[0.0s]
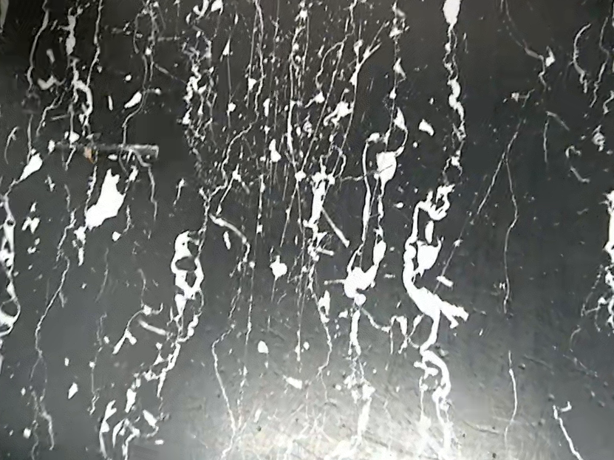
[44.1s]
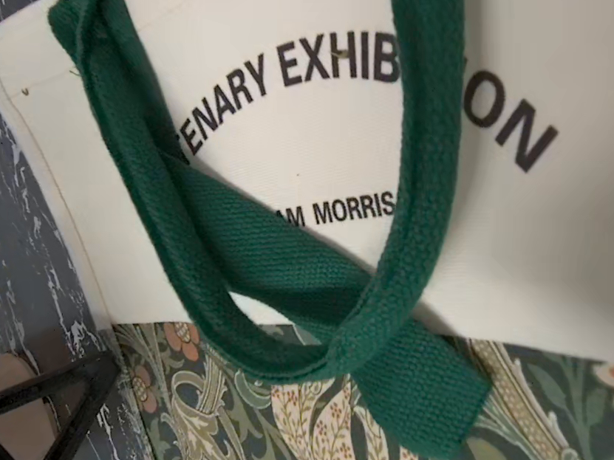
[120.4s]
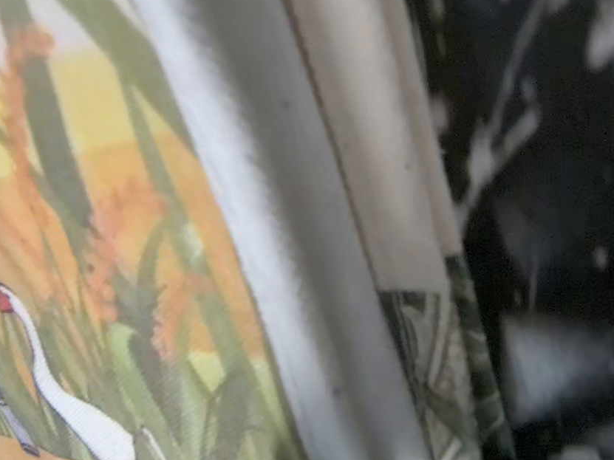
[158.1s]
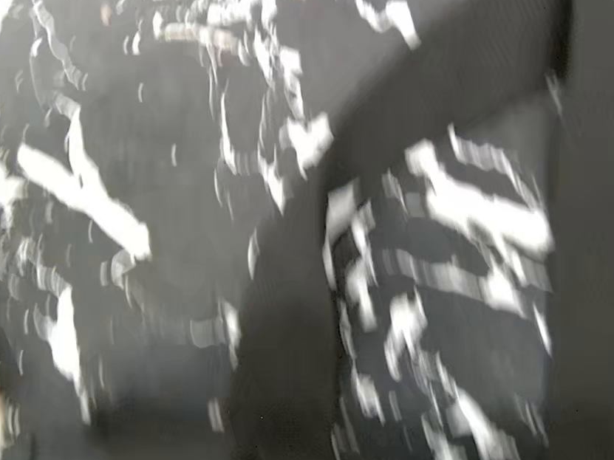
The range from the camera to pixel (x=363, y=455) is 168 millimeters.
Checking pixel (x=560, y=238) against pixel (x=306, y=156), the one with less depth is pixel (x=560, y=238).
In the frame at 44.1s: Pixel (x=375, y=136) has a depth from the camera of 138 millimeters.
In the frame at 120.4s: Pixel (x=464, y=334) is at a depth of 79 millimeters.
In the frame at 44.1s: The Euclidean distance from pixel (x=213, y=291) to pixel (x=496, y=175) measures 109 millimeters.
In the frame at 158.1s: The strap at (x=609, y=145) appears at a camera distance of 150 millimeters.
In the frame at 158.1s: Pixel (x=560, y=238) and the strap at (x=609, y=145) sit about 34 millimeters from each other.
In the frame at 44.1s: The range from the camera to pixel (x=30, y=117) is 289 millimeters.
